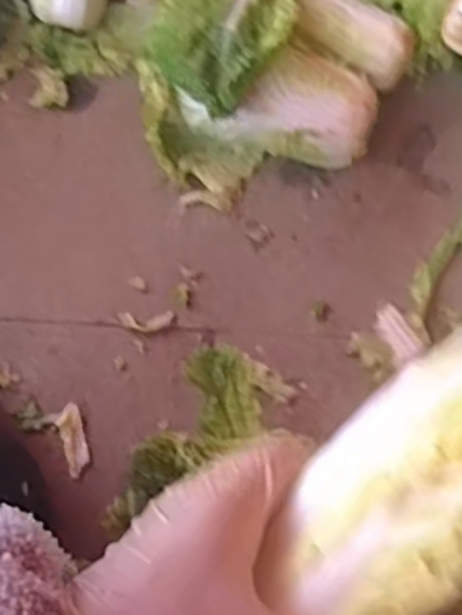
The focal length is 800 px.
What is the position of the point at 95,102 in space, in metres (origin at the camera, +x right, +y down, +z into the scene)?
(-0.139, -0.206, 0.876)

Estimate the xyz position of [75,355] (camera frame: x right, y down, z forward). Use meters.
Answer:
(-0.156, 0.050, 0.810)

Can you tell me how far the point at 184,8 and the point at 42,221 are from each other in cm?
25.2

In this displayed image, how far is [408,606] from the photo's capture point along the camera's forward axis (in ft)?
0.849

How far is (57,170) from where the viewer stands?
34.36 inches

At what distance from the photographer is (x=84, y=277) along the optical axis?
84.5cm

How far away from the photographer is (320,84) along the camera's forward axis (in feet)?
2.587

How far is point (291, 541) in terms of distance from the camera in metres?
0.291

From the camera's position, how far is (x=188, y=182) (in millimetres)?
823

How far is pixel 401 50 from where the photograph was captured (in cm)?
82.1

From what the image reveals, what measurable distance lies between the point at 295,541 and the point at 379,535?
0.124ft

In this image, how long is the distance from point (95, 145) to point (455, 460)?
0.682 metres

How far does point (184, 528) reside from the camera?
283 millimetres

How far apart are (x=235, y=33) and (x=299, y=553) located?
1.913 feet

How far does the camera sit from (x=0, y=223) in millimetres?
866

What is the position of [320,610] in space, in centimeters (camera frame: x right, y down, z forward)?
(3.2, 10.9, 27.5)
